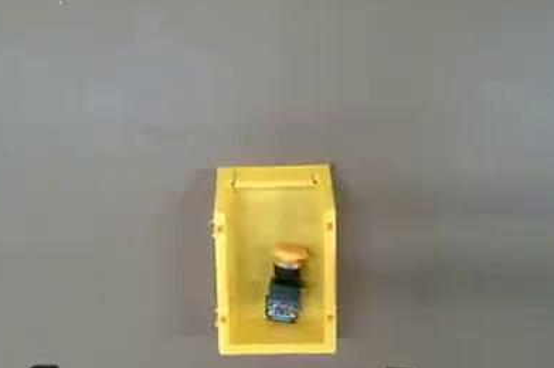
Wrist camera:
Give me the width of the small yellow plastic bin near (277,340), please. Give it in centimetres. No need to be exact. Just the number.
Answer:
12
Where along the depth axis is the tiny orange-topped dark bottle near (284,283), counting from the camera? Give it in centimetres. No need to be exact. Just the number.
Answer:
58
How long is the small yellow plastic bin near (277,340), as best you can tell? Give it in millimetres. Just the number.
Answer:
193
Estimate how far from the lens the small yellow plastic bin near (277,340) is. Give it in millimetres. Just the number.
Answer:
555
